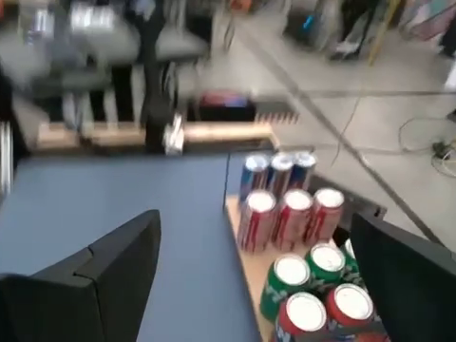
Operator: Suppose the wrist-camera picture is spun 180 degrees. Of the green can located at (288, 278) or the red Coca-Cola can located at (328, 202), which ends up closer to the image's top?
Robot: the green can
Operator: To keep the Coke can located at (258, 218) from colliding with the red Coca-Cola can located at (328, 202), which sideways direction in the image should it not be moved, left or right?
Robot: right
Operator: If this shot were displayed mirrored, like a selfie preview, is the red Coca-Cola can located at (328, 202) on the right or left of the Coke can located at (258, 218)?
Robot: left
